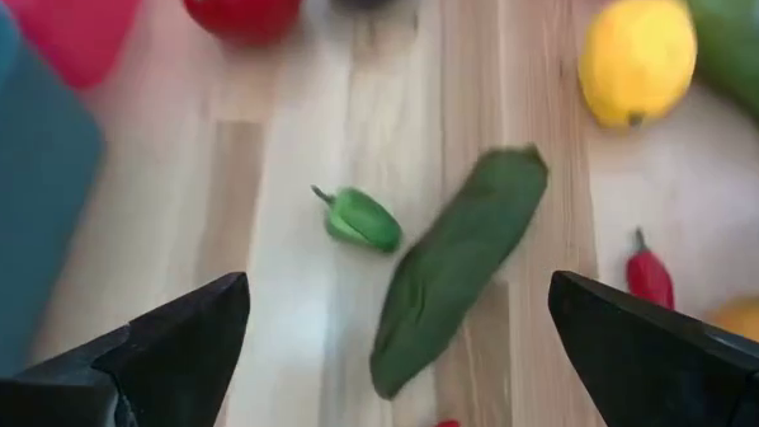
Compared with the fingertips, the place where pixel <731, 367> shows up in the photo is lower.
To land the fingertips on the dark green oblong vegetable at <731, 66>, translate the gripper 17.1 centimeters right, 5.9 centimeters up and 11.8 centimeters forward.
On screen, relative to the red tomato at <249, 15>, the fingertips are lower.
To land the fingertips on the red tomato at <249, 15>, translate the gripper 6.8 centimeters left, 8.3 centimeters up and 13.6 centimeters forward.
